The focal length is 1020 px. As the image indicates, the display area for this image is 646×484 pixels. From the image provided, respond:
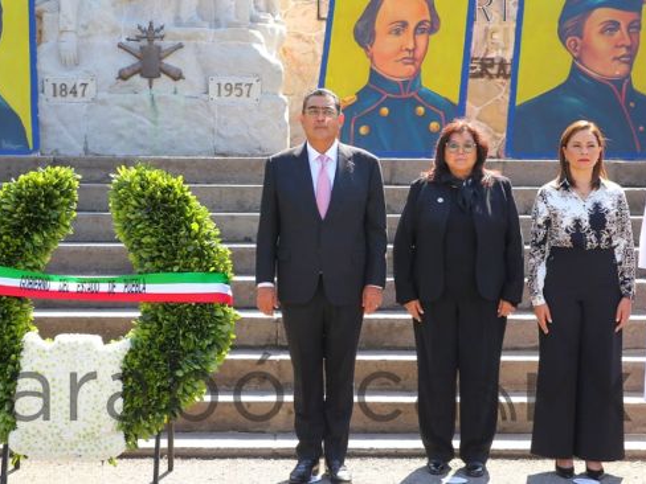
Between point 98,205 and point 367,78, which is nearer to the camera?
point 98,205

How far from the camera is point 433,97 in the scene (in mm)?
10371

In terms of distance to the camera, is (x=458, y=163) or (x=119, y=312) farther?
(x=119, y=312)

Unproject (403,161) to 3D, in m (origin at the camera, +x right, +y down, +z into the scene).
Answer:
(0.60, -0.60, 7.67)

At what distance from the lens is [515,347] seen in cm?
600

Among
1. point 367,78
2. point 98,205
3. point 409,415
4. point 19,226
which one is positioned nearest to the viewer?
point 19,226

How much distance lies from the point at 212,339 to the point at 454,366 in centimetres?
114

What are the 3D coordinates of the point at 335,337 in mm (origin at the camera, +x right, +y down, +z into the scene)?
(57, 434, 4637)

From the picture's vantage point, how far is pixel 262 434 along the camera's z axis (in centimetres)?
538

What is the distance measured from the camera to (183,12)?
8645 millimetres

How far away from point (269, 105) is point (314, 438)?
14.7ft

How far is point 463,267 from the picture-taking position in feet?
15.5

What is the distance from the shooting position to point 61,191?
4.53 meters

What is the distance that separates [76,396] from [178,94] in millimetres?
4601

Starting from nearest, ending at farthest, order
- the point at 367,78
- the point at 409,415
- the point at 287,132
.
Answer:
the point at 409,415 < the point at 287,132 < the point at 367,78

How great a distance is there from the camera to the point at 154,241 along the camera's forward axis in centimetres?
447

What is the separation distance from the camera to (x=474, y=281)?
15.4 feet

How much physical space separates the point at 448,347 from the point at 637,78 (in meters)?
6.83

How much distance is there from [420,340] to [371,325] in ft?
3.76

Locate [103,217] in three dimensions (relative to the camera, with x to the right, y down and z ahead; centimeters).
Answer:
(-146, -16, 678)

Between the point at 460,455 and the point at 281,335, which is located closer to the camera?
the point at 460,455

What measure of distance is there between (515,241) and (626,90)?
653cm

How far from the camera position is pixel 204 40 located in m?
8.59
